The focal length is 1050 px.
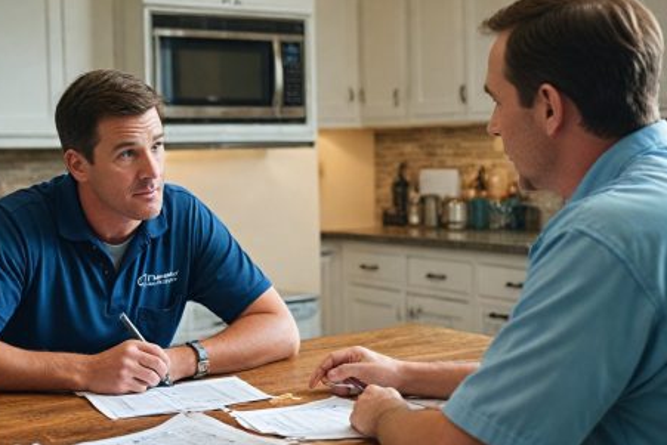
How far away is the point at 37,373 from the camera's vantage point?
2.01 meters

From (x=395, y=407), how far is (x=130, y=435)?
0.43m

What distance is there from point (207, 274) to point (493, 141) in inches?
131

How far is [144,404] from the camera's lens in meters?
1.91

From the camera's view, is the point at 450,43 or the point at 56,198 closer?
the point at 56,198

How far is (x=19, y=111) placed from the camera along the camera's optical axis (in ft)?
14.3

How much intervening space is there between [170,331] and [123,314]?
0.97ft

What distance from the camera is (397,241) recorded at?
534 cm

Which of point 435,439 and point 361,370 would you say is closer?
point 435,439

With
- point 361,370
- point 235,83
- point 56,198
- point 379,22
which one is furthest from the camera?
point 379,22

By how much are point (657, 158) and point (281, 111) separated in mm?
3423

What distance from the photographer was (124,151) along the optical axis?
232cm

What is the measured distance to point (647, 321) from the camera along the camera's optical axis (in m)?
1.32

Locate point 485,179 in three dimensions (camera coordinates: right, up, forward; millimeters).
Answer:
(814, 229, 5632)

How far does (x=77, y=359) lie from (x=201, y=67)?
2745 millimetres

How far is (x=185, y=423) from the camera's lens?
1.77 meters

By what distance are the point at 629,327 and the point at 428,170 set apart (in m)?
4.62

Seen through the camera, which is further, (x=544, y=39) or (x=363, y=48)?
(x=363, y=48)

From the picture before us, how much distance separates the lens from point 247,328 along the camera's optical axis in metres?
2.31

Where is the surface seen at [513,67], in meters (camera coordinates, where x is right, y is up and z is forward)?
(0.26, 0.23, 1.54)

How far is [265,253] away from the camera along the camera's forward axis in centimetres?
501

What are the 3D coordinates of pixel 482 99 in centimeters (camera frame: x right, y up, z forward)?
(73, 60, 515)

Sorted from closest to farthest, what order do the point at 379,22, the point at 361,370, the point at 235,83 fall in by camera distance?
the point at 361,370
the point at 235,83
the point at 379,22
